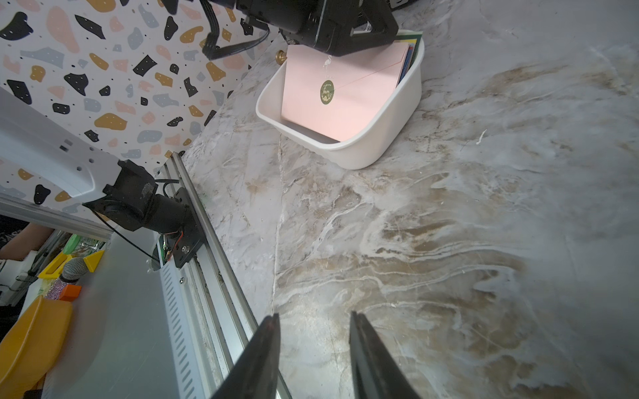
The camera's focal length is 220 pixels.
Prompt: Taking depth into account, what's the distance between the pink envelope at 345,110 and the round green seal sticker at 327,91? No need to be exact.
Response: 4 cm

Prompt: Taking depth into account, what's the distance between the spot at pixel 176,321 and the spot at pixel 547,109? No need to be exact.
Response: 52 cm

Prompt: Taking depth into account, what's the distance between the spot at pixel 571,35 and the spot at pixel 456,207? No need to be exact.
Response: 20 cm

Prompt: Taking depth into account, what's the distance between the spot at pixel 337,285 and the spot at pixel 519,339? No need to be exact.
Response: 14 cm

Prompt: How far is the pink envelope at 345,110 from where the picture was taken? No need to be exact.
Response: 30 cm

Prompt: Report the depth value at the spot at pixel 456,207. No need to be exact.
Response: 21 cm

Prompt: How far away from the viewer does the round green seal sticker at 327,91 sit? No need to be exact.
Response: 32 cm

